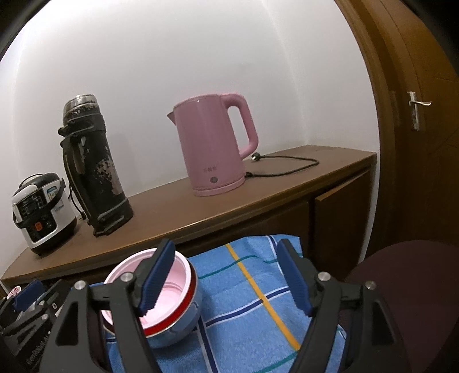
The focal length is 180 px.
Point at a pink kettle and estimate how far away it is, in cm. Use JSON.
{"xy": [212, 155], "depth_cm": 38.5}
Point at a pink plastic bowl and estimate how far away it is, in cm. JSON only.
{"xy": [175, 288], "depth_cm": 19.7}
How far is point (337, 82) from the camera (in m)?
0.46
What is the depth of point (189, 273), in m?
0.16
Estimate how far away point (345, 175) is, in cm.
38.2
